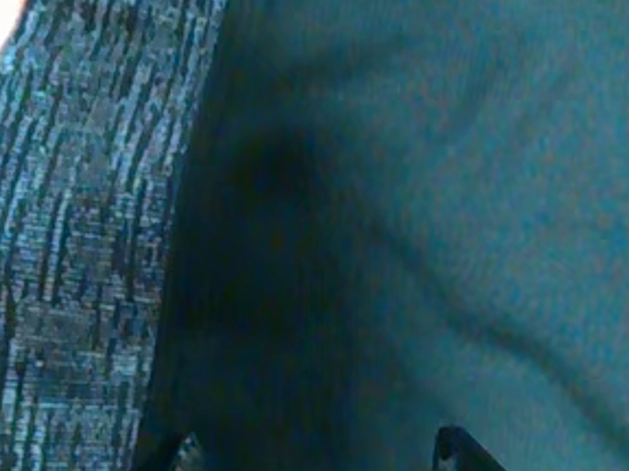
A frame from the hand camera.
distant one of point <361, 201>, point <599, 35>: point <599, 35>
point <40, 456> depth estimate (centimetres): 11.5
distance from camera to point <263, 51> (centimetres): 14.7
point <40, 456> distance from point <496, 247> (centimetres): 10.0
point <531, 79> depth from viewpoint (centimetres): 16.9
